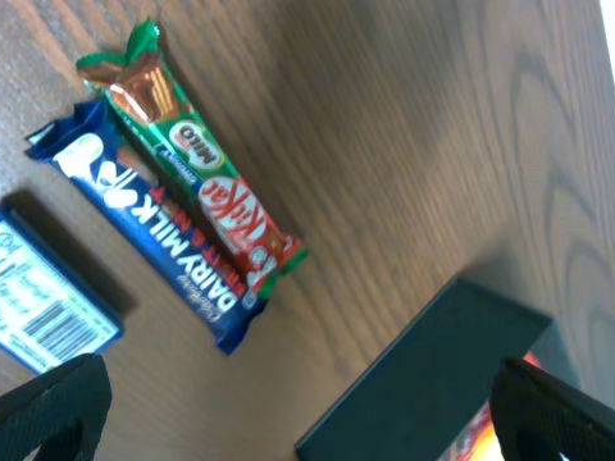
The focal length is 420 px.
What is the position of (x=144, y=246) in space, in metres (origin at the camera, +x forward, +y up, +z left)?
(0.192, -0.007, 0.076)

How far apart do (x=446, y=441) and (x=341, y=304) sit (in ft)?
0.33

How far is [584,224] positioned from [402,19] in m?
0.29

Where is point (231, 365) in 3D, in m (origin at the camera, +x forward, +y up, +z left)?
(0.250, -0.082, 0.046)

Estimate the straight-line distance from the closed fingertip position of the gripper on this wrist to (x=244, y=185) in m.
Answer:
0.13

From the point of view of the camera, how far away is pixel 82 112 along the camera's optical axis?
16.7 cm

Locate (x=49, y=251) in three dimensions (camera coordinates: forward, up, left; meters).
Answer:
(0.173, -0.009, 0.110)

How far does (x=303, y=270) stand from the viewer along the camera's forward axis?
0.847 ft

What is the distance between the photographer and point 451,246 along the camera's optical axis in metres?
0.32

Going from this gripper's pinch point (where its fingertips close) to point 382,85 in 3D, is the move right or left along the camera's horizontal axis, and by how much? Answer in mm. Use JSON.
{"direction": "right", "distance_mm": 49}

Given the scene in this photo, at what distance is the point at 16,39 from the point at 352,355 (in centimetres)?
26.1

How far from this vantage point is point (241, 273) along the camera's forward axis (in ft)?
0.74

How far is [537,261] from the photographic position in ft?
1.26

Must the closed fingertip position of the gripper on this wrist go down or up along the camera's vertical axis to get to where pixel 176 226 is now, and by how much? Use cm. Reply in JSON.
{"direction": "up", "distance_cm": 3.6}

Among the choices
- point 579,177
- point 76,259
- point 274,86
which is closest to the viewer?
point 76,259

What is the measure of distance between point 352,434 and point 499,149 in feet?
0.77

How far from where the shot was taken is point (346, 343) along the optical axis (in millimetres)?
292

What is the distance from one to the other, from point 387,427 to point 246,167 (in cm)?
18.7

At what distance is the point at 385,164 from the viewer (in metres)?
0.27

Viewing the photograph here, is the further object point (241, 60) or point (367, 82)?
point (367, 82)

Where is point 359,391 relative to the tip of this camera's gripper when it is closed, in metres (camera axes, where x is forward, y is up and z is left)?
(0.205, -0.082, -0.041)

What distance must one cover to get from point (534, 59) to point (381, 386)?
0.27 meters

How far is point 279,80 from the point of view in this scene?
22.0 centimetres

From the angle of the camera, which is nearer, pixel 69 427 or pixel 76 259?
pixel 69 427

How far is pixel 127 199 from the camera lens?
18.1 cm

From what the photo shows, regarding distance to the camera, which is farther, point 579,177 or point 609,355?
point 609,355

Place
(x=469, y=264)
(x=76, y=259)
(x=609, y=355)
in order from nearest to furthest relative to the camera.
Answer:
(x=76, y=259) < (x=469, y=264) < (x=609, y=355)
